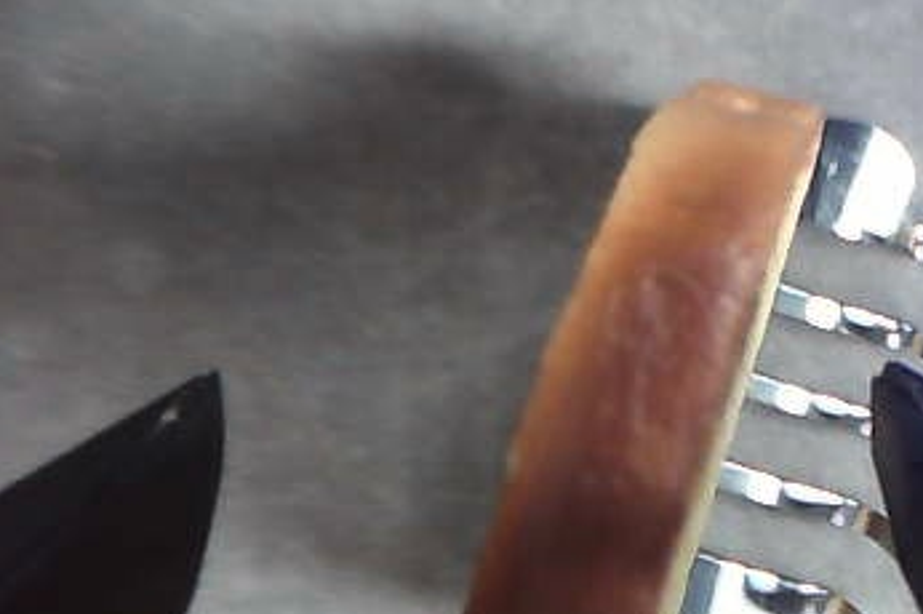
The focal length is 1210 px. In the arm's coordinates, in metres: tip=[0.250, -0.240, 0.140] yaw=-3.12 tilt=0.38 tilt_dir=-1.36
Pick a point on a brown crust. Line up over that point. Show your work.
Brown crust: at (609, 457)
Going straight down, the gripper lands at: (567, 423)
Gap right in the picture ≈ 0.005 m
Gap up in the picture ≈ -0.003 m
Picture right, in the arm's axes = (cos(yaw), sin(yaw)) = (cos(-3.12), sin(-3.12)) = (-1.000, -0.022)
Picture up, in the arm's axes = (-sin(yaw), cos(yaw)) = (0.022, -1.000)
Move = gap right × picture right + gap up × picture up = 0.005 × (-1.000, -0.022) + (-0.003) × (0.022, -1.000) = (-0.005, 0.003) m
New position = tip + move = (0.250, -0.240) + (-0.005, 0.003) = (0.245, -0.237) m
Distance to move = √((-0.005)² + 0.003²) = 0.006 m
Already lined up (within 0.02 m)? 0.006 < 0.02, so yes
